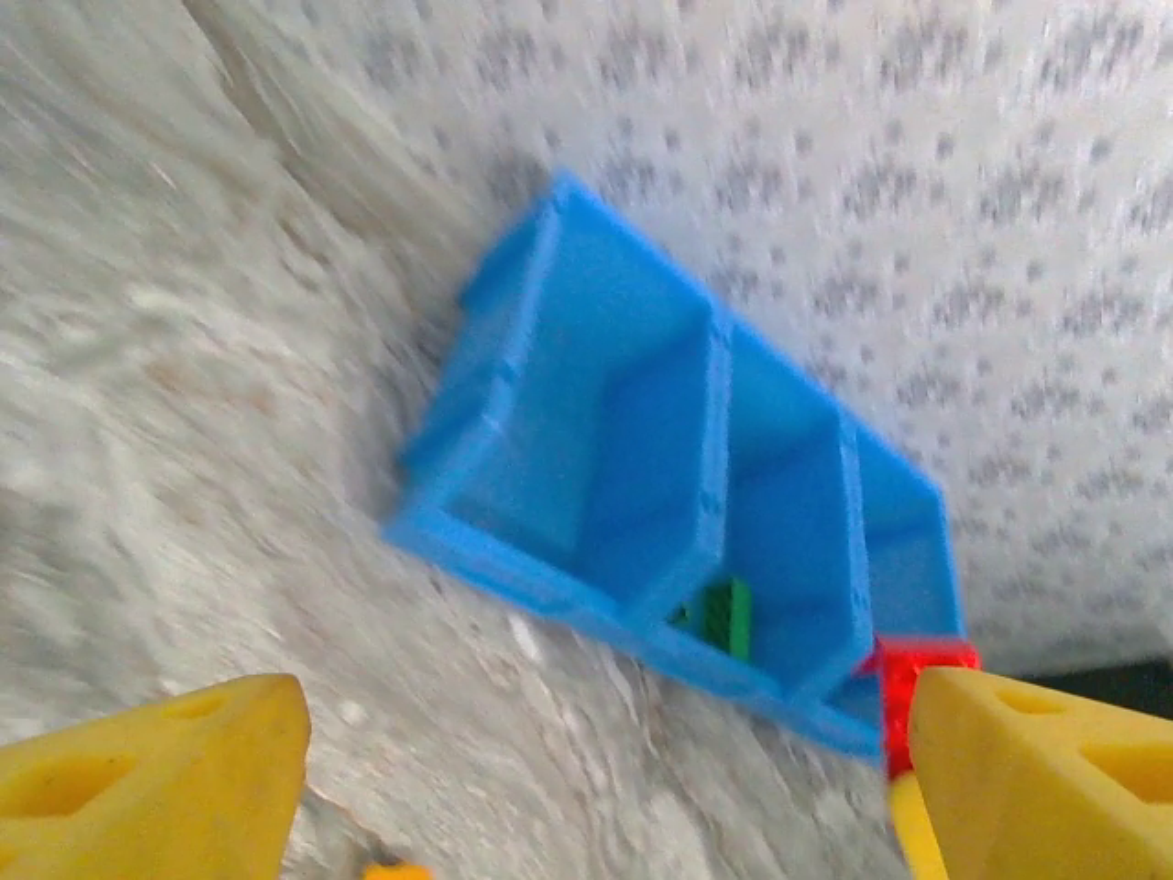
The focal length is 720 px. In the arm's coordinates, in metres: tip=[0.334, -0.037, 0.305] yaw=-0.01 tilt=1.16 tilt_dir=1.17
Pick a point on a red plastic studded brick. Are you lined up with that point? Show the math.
Red plastic studded brick: at (898, 660)
Spot straight below the gripper: (113, 828)
Error right in the picture ~ 0.184 m
Error up in the picture ~ 0.051 m
Picture right, in the arm's axes = (cos(yaw), sin(yaw)) = (cos(-0.01), sin(-0.01)) = (1.000, -0.010)
Picture up, in the arm's axes = (-sin(yaw), cos(yaw)) = (0.010, 1.000)
Move = error right * picture right + error up * picture up = 0.184 * (1.000, -0.010) + 0.051 * (0.010, 1.000) = (0.185, 0.049) m
Goal = tip + move = (0.334, -0.037) + (0.185, 0.049) = (0.519, 0.012) m
Distance to move = sqrt(0.185**2 + 0.049**2) = 0.191 m
Lined up (within 0.02 m)? 0.191 >= 0.02, so no
